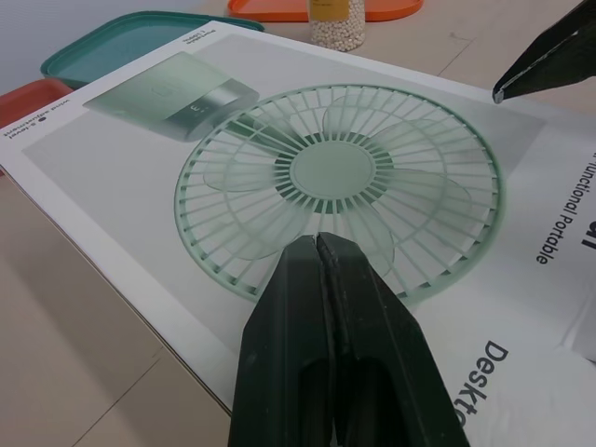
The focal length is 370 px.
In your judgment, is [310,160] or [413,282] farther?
[310,160]

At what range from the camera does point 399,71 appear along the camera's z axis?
0.171 m

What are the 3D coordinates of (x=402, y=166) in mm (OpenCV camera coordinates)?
(37, -20, 129)

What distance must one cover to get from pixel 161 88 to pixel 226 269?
0.121 metres

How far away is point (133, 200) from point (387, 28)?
0.373 m

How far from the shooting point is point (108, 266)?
0.116 metres

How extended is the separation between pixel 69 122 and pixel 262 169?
0.106m

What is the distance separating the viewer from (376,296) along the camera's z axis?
0.070 m

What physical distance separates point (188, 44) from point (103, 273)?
6.13 inches

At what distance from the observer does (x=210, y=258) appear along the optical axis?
0.112 metres

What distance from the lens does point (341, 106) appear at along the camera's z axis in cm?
15.3

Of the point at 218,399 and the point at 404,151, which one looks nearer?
the point at 218,399

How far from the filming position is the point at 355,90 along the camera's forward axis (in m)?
0.160

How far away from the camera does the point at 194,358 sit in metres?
0.092

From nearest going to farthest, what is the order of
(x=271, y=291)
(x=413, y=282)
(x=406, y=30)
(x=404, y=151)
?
1. (x=271, y=291)
2. (x=413, y=282)
3. (x=404, y=151)
4. (x=406, y=30)

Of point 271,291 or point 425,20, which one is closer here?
point 271,291

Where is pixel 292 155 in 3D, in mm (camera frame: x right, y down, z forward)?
(-2, -26, 138)

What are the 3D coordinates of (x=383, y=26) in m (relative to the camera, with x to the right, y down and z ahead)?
(0.096, -0.220, 0.403)

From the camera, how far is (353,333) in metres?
0.061

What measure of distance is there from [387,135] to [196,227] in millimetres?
79

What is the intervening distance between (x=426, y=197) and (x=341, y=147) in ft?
0.123

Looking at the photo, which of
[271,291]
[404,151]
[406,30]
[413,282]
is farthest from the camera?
[406,30]

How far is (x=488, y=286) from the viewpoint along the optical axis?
100mm
